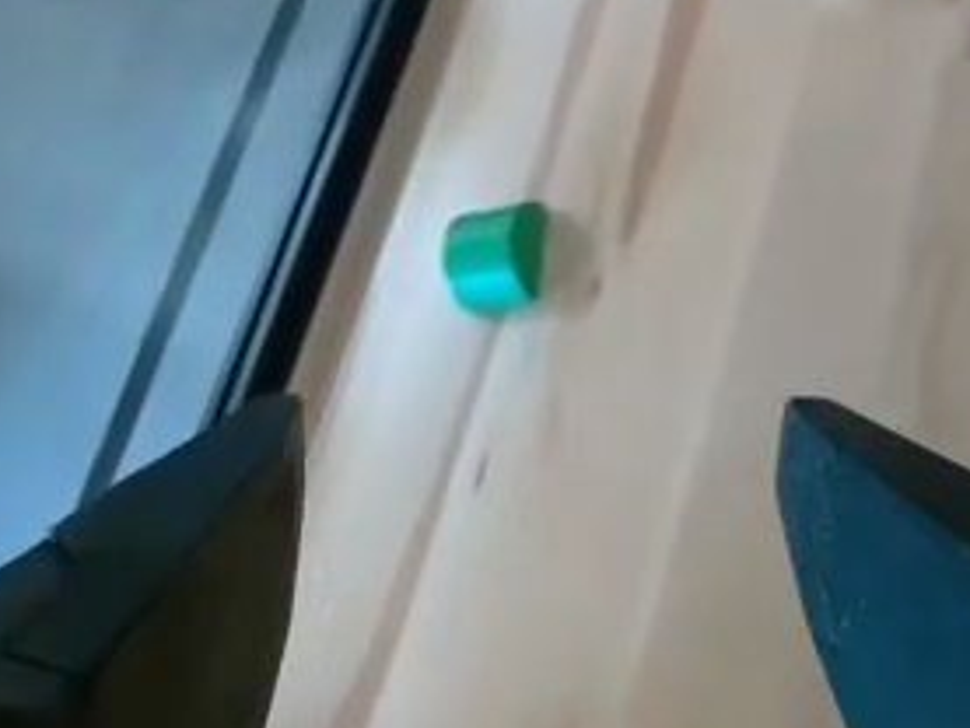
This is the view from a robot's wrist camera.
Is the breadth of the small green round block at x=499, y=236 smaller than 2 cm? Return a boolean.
False
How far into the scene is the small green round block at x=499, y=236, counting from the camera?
It's about 15.8 in away.
